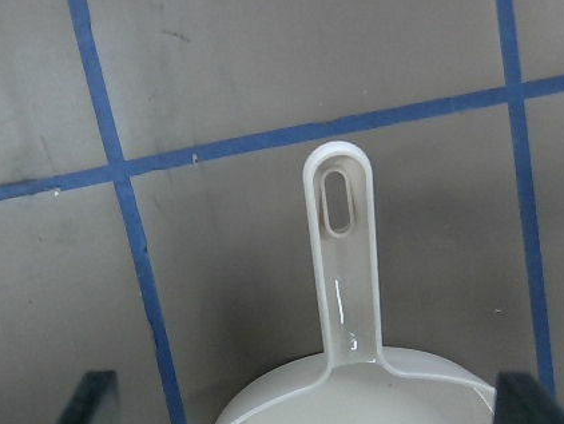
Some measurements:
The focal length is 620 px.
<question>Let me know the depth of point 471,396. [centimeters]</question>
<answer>39.0cm</answer>
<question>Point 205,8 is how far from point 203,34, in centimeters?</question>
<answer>1.4cm</answer>
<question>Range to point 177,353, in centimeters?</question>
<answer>38.0cm</answer>
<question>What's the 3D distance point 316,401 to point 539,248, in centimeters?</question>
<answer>16.7cm</answer>
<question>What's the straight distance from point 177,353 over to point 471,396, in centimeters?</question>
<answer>18.7cm</answer>
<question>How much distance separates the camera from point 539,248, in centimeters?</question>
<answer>38.4cm</answer>
